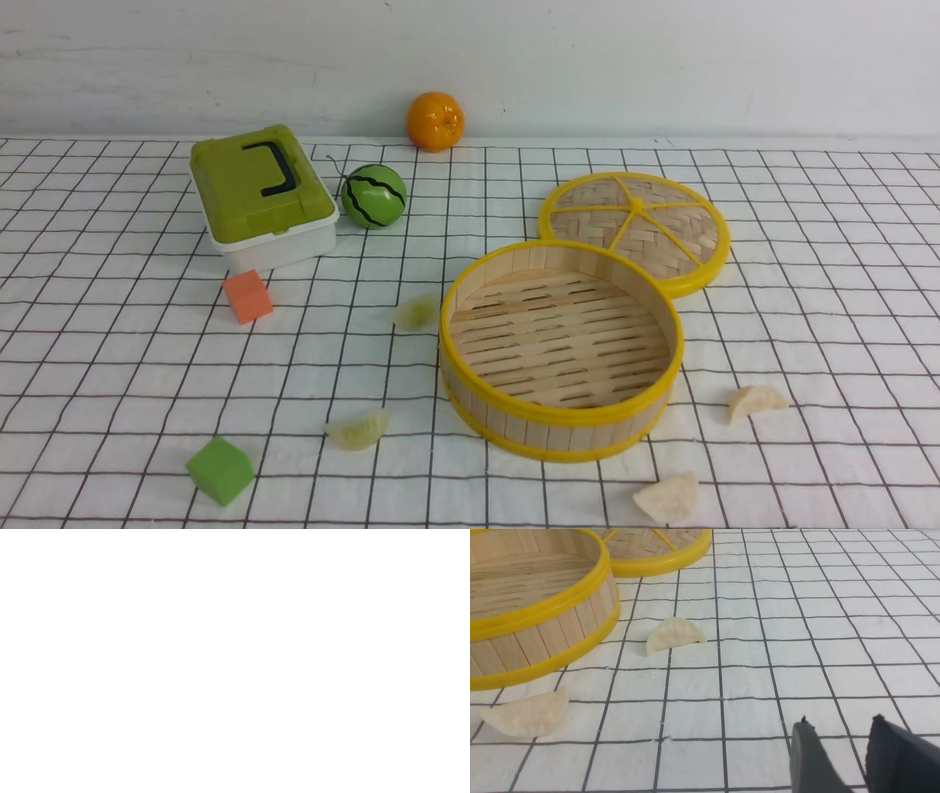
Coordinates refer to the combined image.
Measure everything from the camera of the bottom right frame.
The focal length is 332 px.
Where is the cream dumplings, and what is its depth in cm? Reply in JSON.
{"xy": [527, 714], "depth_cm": 24.9}
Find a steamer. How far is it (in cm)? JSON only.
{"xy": [543, 620], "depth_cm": 27.7}
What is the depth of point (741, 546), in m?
0.490
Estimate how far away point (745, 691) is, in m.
0.286
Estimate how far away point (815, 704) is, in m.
0.275
